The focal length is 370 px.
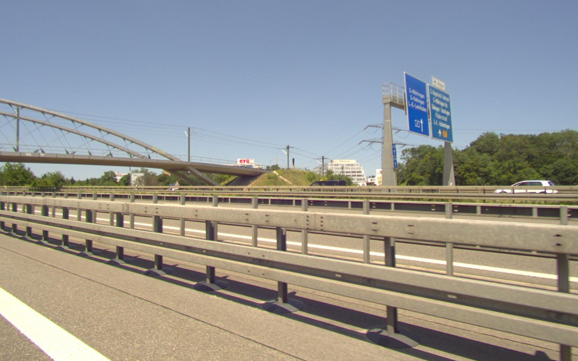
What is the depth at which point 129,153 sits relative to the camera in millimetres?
71310

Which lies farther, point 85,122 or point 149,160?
point 149,160

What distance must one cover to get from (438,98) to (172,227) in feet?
98.2

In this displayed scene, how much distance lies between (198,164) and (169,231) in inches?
2371

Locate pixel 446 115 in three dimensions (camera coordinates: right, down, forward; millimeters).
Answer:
(14937, -6028, 36152)

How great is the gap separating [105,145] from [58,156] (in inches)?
571

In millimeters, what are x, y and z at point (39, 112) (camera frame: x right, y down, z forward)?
(-37166, -9914, 53293)

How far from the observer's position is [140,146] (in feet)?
207

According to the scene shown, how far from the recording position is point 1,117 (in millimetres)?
58505

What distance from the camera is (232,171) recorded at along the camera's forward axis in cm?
7826

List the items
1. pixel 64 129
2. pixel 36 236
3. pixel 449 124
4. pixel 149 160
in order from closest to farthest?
1. pixel 36 236
2. pixel 449 124
3. pixel 64 129
4. pixel 149 160

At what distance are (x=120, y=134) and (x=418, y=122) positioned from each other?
49248 mm

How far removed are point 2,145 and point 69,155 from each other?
28.2 feet

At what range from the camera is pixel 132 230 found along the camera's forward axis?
11329mm

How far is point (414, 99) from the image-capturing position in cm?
3098

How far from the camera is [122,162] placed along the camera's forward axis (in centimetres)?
6056

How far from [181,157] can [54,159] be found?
815 inches

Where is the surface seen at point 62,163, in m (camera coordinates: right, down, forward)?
(-37.77, -2.76, 59.65)

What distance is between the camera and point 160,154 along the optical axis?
65679mm

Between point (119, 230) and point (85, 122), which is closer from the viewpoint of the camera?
point (119, 230)

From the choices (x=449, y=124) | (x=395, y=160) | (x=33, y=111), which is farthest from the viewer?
(x=33, y=111)

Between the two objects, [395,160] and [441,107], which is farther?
[441,107]

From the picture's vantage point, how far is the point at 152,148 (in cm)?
6471
